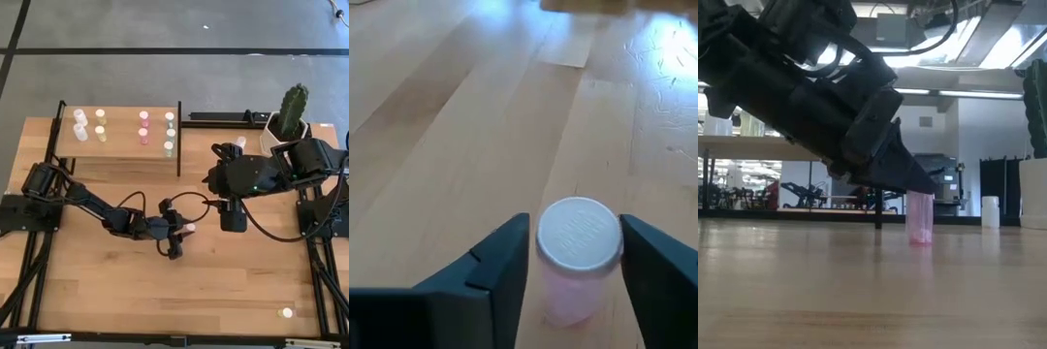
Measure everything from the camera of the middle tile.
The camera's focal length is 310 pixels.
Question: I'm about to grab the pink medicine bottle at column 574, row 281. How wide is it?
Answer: About 24 mm

